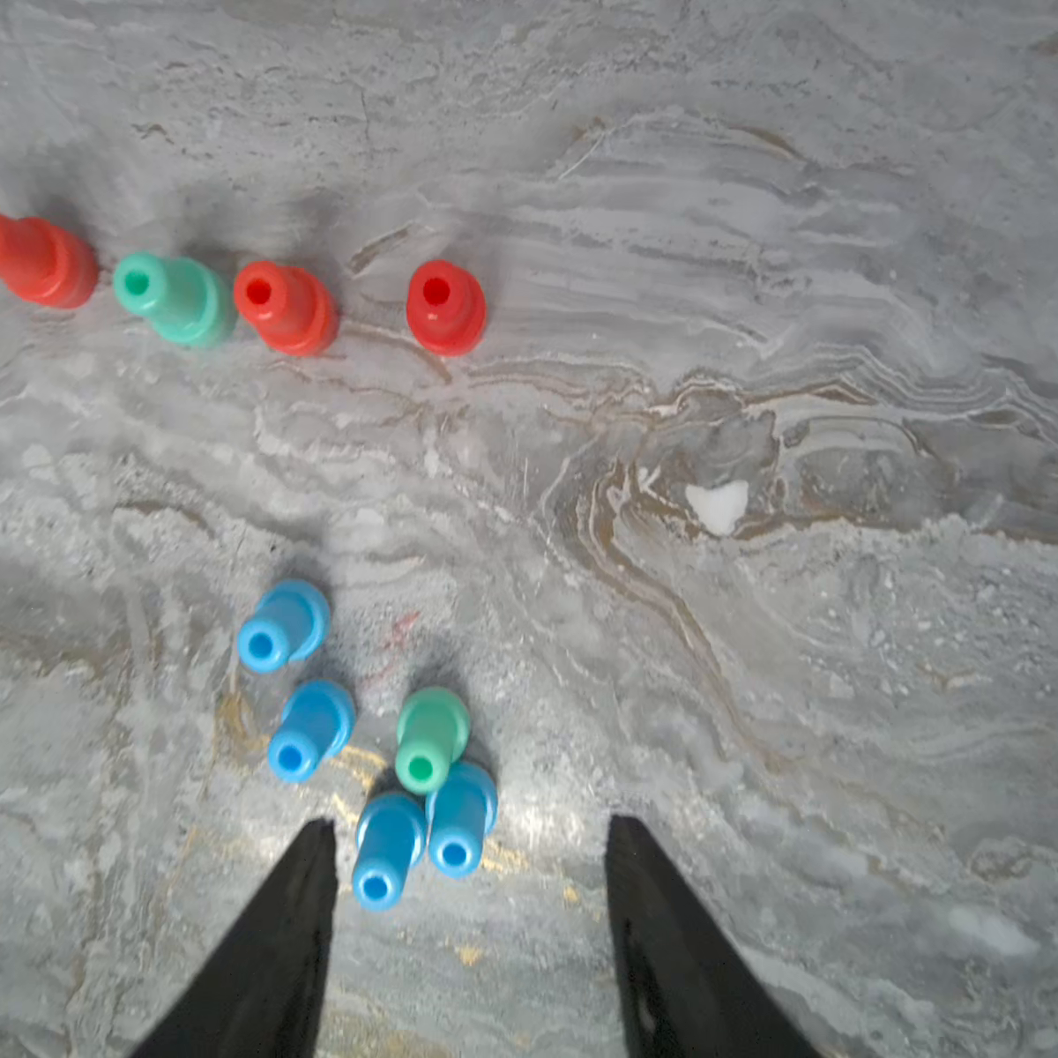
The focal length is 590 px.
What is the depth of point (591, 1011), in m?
0.23
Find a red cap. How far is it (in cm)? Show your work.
Location: (34, 255)
Opposite edges: (7, 284), (40, 217)
Apparent size = √((40 - 7)² + (284 - 217)²) = 75 px
Actual size ≈ 2.4 cm
Distance = focal length · actual size / apparent size = 590 · 2.4 / 75 = 18.9 cm
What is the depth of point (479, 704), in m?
0.22
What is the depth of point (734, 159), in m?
0.20
